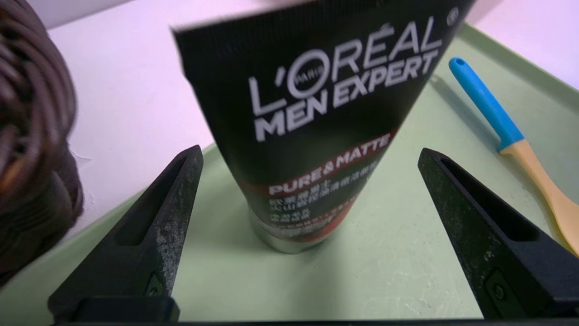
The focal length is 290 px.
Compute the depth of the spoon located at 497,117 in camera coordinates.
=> Around 7.9in
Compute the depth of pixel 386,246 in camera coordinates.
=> Around 6.5in
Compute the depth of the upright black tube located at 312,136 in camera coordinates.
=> Around 2.9in
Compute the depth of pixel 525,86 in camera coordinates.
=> Around 9.7in
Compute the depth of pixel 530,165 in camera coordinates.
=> Around 7.5in
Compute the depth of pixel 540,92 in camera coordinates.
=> Around 9.6in
